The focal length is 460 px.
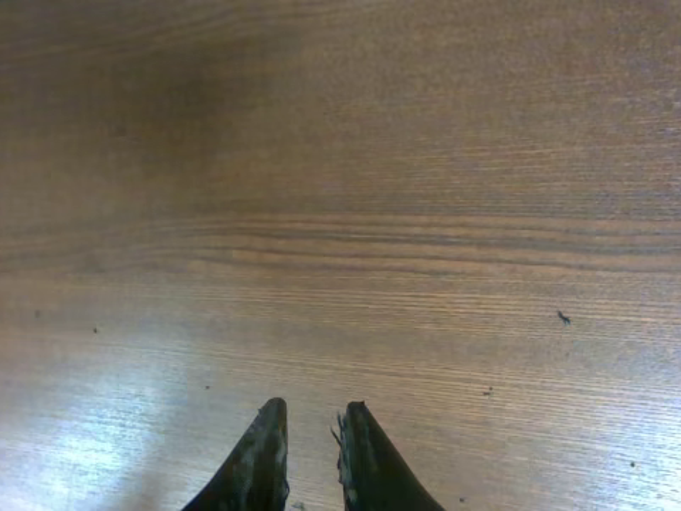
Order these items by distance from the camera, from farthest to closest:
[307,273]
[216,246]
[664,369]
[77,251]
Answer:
1. [77,251]
2. [216,246]
3. [307,273]
4. [664,369]

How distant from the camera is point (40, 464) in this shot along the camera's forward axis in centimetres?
41.5

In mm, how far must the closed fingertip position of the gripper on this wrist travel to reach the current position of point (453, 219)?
214

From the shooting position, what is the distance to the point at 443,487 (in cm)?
30.1

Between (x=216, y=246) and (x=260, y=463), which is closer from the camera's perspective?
(x=260, y=463)

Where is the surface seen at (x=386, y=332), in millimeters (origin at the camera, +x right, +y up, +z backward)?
(30, -51, -306)

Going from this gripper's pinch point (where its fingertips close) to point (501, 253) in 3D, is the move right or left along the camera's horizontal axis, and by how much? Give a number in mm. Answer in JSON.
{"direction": "right", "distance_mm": 101}

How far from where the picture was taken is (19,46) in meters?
0.39

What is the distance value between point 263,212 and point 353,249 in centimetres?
7.2

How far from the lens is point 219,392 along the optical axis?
349 millimetres

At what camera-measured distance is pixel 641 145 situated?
0.837 feet

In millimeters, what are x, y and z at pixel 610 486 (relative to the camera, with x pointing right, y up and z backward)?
(156, -133, -271)

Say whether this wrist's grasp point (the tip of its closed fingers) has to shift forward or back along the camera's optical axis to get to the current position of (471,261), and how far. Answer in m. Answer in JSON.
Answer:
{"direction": "forward", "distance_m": 0.191}

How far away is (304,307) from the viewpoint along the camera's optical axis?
322mm

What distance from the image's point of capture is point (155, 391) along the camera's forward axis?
367 mm

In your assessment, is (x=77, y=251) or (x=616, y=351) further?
(x=77, y=251)

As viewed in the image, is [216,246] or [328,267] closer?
[328,267]

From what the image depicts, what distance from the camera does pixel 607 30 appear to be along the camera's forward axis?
0.26 m

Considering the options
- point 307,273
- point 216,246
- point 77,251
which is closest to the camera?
point 307,273

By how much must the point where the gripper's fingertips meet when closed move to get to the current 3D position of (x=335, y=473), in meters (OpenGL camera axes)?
(0.001, -0.119, -0.229)

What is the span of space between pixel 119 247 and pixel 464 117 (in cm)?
28.1

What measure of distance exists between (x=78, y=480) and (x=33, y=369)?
0.11 meters

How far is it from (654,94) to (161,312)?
0.35 meters

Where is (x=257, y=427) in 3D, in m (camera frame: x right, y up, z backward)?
(-0.014, -0.029, -0.078)

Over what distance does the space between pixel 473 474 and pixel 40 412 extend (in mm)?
379

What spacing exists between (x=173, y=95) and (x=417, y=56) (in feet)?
0.60

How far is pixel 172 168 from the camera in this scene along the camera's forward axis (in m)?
0.35
